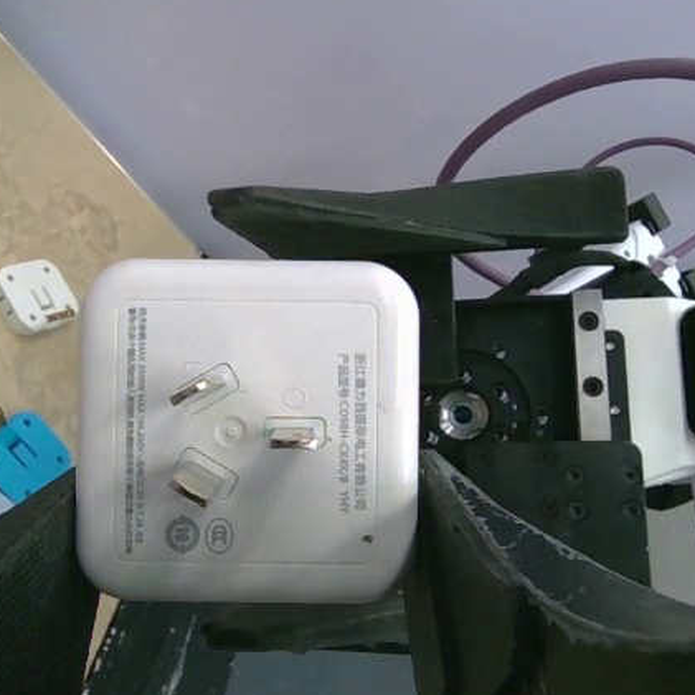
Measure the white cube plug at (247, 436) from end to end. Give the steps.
Physical span ≈ 5.5 cm
Endpoints: (247, 261), (247, 601)
Apparent span = 601 - 261 = 340 px
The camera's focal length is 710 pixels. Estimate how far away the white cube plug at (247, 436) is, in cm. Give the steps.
Depth = focal length · physical span / apparent span = 710 · 5.5 / 340 = 11.5 cm
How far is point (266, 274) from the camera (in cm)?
11.8
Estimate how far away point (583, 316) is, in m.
0.218
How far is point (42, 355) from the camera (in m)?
0.569
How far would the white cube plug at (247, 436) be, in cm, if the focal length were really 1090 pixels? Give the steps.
Depth = focal length · physical span / apparent span = 1090 · 5.5 / 340 = 17.6 cm
